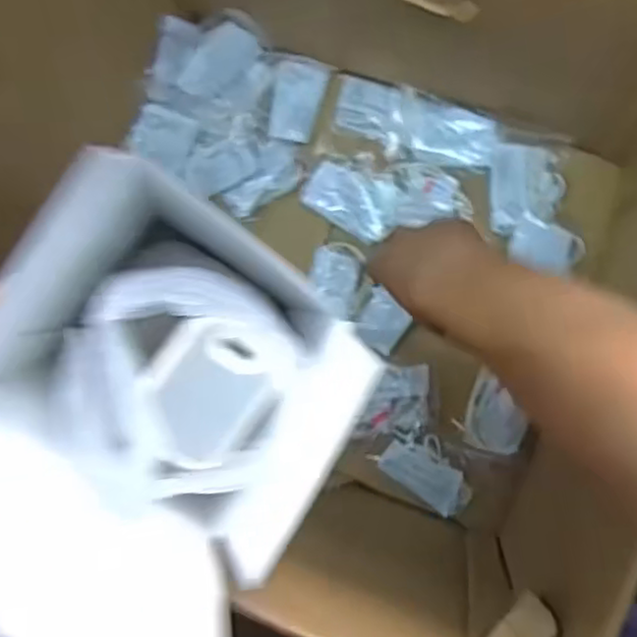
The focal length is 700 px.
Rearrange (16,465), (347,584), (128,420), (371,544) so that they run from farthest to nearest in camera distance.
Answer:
(371,544)
(347,584)
(128,420)
(16,465)

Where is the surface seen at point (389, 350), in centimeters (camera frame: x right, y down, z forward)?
(6.3, 2.7, 60.6)

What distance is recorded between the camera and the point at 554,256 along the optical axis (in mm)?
574

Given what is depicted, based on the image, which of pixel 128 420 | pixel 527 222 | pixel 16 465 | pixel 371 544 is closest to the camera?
pixel 16 465

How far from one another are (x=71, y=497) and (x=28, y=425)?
21mm

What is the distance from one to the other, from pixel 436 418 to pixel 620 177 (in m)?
0.27

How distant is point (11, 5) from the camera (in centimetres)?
44.2

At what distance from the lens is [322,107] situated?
625 millimetres

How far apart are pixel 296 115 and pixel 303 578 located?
0.39m

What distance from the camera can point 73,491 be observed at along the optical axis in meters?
0.16

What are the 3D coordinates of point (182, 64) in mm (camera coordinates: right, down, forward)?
(-116, -220, 614)

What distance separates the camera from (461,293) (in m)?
0.38

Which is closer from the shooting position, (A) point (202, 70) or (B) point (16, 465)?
(B) point (16, 465)

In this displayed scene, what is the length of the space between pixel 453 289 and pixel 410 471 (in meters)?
0.25

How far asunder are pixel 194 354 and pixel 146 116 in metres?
0.48

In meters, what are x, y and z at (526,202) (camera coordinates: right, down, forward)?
(0.177, -0.098, 0.582)

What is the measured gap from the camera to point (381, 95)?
0.61 meters

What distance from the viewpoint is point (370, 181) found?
0.61 m

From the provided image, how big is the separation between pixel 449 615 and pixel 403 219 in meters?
0.33

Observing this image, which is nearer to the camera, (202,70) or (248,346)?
(248,346)

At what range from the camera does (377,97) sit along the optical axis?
610mm

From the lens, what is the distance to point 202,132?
63.0 centimetres
